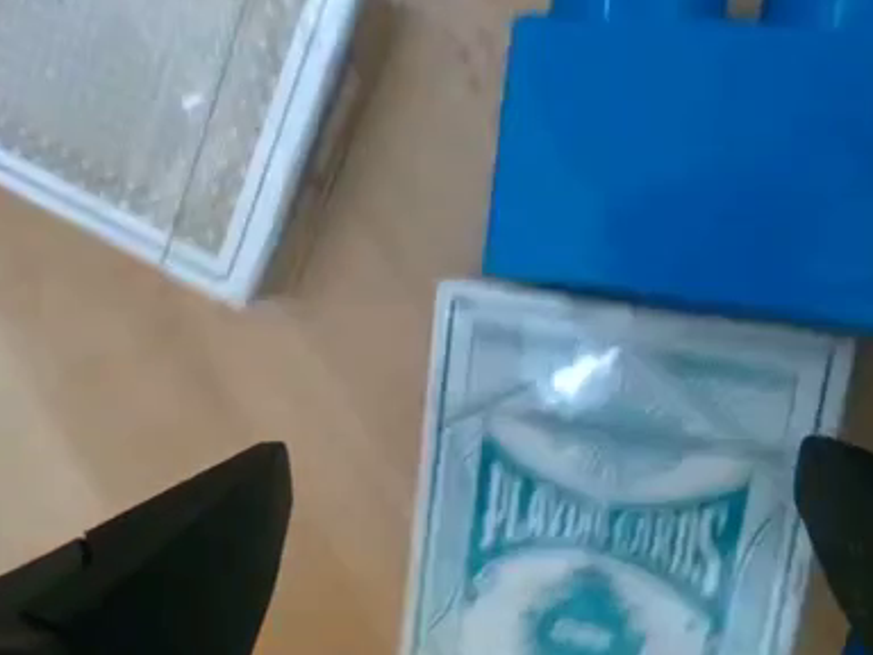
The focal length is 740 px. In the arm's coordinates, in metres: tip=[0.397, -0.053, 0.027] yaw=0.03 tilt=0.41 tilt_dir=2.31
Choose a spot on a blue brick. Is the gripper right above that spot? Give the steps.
Blue brick: pixel (751, 146)
Spot straight below the gripper: (553, 447)
Offset right in the image ≈ 0.030 m
Offset up in the image ≈ 0.045 m
Image right, in the arm's axes = (cos(yaw), sin(yaw)) = (cos(0.03), sin(0.03)) = (1.000, 0.030)
Image up, in the arm's axes = (-sin(yaw), cos(yaw)) = (-0.030, 1.000)
Move = offset right × image right + offset up × image up = 0.030 × (1.000, 0.030) + 0.045 × (-0.030, 1.000) = (0.029, 0.046) m
Target = tip + move = (0.397, -0.053) + (0.029, 0.046) = (0.426, -0.007) m
Length of the move = √(0.029² + 0.046²) = 0.054 m
Lined up (within 0.02 m)? 0.054 ≥ 0.02, so no
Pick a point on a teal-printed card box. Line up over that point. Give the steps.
Teal-printed card box: pixel (612, 533)
Spot straight below the gripper: (553, 447)
Offset right in the image ≈ 0.011 m
Offset up in the image ≈ -0.013 m
Image right, in the arm's axes = (cos(yaw), sin(yaw)) = (cos(0.03), sin(0.03)) = (1.000, 0.030)
Image up, in the arm's axes = (-sin(yaw), cos(yaw)) = (-0.030, 1.000)
Move = offset right × image right + offset up × image up = 0.011 × (1.000, 0.030) + (-0.013) × (-0.030, 1.000) = (0.011, -0.013) m
Target = tip + move = (0.397, -0.053) + (0.011, -0.013) = (0.408, -0.066) m
Length of the move = √(0.011² + (-0.013)²) = 0.017 m
Already lined up (within 0.02 m)? 0.017 < 0.02, so yes
